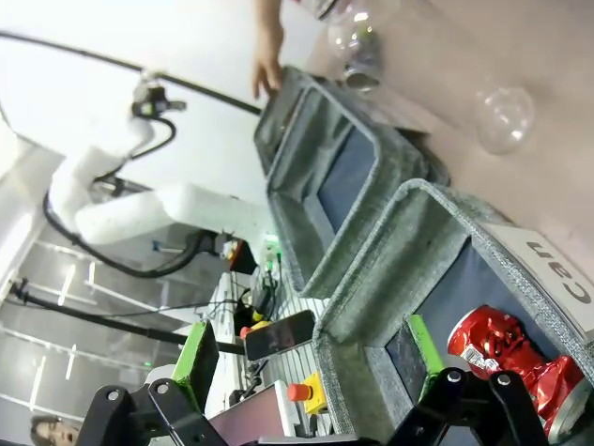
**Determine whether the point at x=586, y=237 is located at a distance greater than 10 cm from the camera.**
Yes

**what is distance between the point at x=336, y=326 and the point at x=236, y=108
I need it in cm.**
124.4

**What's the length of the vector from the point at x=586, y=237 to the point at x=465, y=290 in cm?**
12.6

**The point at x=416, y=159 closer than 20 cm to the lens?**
No

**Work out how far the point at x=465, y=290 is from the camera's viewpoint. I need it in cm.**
28.7

